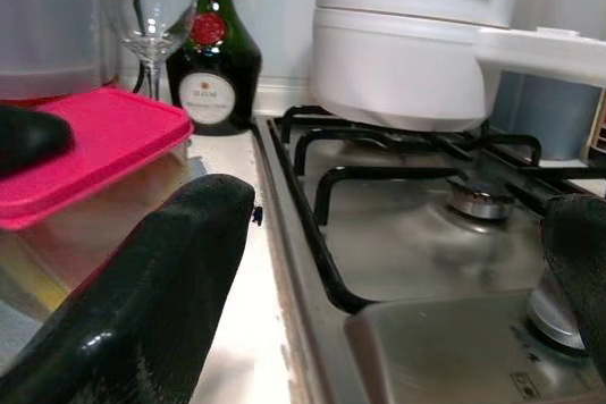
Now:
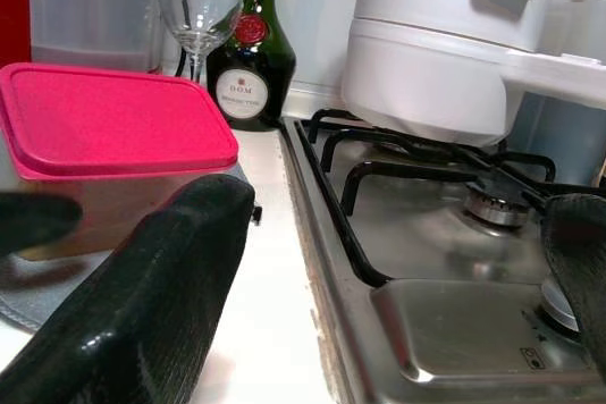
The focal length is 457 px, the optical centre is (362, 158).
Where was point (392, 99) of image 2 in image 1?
[363, 91]
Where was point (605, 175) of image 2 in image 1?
[593, 146]
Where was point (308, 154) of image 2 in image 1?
[280, 157]
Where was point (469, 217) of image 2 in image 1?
[452, 213]
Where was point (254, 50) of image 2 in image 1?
[215, 50]
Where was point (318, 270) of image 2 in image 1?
[289, 298]
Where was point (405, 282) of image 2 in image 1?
[382, 306]
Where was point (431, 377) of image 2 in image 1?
out of view
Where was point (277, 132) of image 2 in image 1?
[249, 133]
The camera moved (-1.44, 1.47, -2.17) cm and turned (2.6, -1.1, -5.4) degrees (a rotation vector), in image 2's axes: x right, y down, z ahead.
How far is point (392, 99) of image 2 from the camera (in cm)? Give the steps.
Same point in image 1: (363, 91)
Lens distortion: small
With the camera's turn undone = (363, 91) rotated by (-2.6, 1.1, 5.4) degrees = (377, 113)
Disparity in x = 377 - 392 = -15 px
Pixels from centre = 377 - 362 = 15 px
Depth = (focal length * move right - pixels from centre * move ahead) / disparity = (457 * (-1.44) - 15 * (-2.17)) / (-15) = (-658.08 - (-32.55)) / (-15) = -625.53 / (-15) = 41.7 cm
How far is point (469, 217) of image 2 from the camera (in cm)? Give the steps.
Same point in image 1: (452, 213)
Lens distortion: small
With the camera's turn undone = (452, 213) rotated by (-2.6, 1.1, 5.4) degrees = (455, 243)
Disparity in y = 243 - 217 = 26 px
Pixels from centre = 243 - 158 = 85 px
Depth = (focal length * move down - pixels from centre * move ahead) / disparity = (457 * 1.47 - 85 * (-2.17)) / 26 = (671.79 - (-184.45)) / 26 = 856.24 / 26 = 32.9 cm
